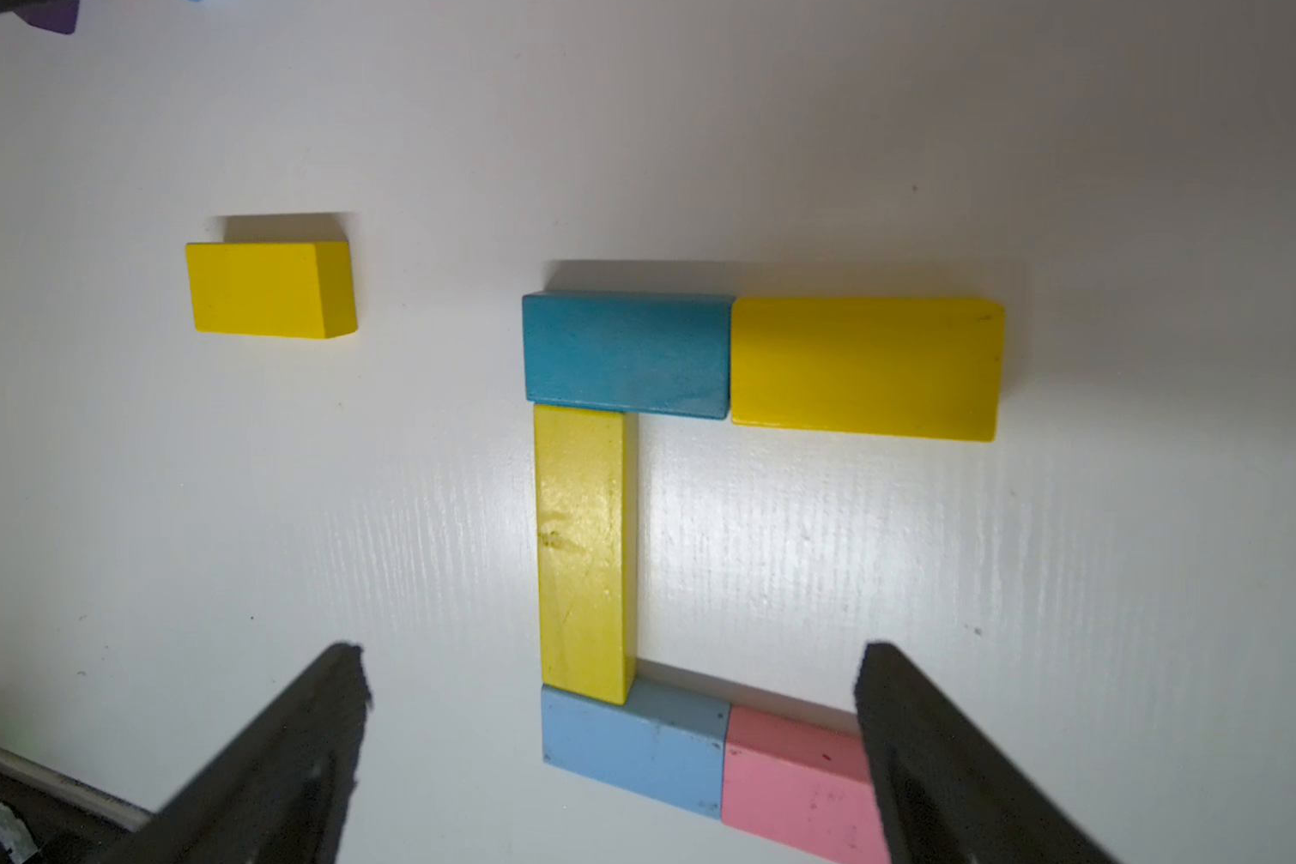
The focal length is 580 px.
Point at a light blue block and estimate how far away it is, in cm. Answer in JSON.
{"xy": [644, 746], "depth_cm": 17.8}
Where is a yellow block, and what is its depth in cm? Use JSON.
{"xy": [890, 367], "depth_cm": 13.5}
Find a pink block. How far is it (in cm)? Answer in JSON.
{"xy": [798, 796], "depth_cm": 16.4}
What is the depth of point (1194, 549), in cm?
13.5
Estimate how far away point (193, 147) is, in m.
0.207
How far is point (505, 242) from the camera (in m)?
0.176
